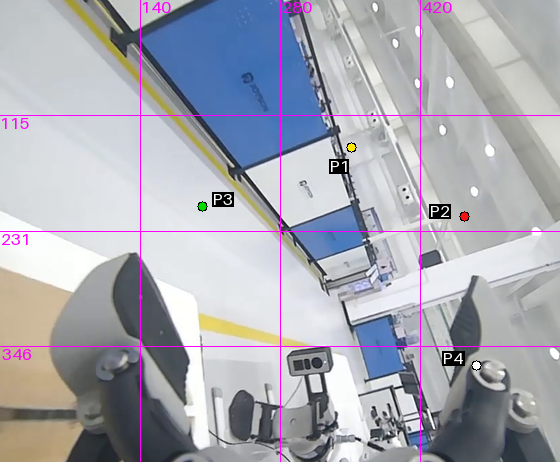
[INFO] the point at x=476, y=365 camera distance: 0.08m
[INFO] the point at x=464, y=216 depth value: 6.65m
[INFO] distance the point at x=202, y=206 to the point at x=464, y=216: 6.09m
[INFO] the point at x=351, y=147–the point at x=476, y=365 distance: 7.48m
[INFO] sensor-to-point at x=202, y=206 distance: 2.58m
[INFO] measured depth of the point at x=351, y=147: 7.16m
